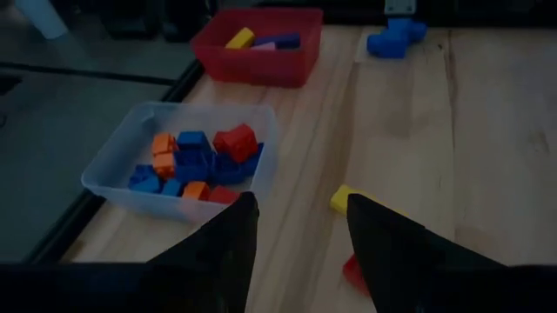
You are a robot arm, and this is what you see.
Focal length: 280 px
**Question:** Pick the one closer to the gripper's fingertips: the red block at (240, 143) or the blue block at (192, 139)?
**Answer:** The red block

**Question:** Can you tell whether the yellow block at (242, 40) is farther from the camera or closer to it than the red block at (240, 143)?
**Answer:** Farther

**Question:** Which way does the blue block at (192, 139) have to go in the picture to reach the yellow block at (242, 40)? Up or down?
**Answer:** Up

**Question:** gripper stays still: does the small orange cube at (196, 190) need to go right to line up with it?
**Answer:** Yes

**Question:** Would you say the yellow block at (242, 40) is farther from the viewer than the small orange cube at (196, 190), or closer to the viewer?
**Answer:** Farther

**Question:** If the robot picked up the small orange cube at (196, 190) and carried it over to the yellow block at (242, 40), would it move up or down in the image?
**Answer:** Up

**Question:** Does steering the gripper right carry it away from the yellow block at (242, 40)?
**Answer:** Yes

